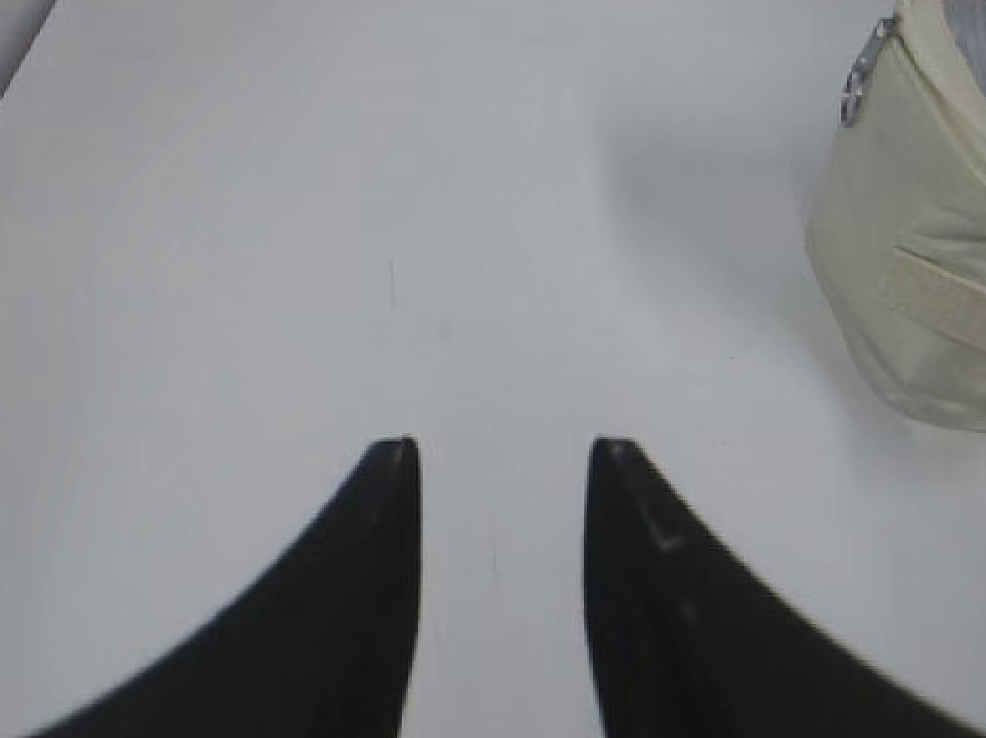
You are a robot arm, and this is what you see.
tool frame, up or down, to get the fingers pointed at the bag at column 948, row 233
Down.

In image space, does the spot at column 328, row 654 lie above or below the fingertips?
Below.

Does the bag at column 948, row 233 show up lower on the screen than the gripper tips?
No.

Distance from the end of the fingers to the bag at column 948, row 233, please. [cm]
Approx. 31.4 cm.

